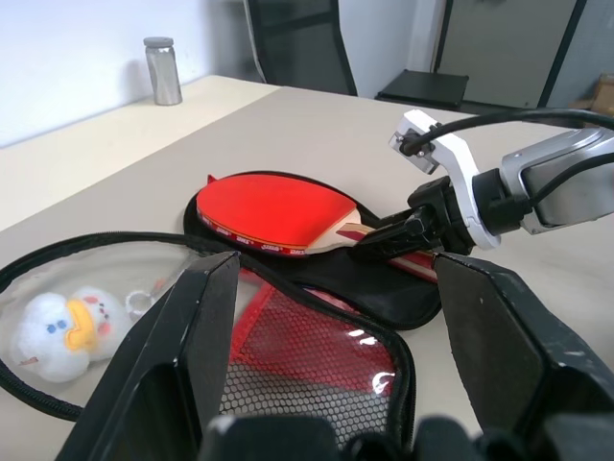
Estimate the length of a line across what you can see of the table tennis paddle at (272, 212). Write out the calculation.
Physical size ≈ 16.8 cm
Edge pixels: (196, 196), (366, 233)
Size in pixels = √((366 − 196)² + (233 − 196)²) = 174 px
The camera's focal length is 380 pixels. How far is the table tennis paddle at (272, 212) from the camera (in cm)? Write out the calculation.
Distance from the camera = focal length × physical size ÷ size in pixels = 380 × 16.8 ÷ 174 = 36.7 cm
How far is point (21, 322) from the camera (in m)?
0.242
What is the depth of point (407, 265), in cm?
32.1
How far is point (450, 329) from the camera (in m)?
0.094
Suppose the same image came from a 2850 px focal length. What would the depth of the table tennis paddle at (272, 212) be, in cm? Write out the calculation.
Distance from the camera = focal length × physical size ÷ size in pixels = 2850 × 16.8 ÷ 174 = 275.2 cm
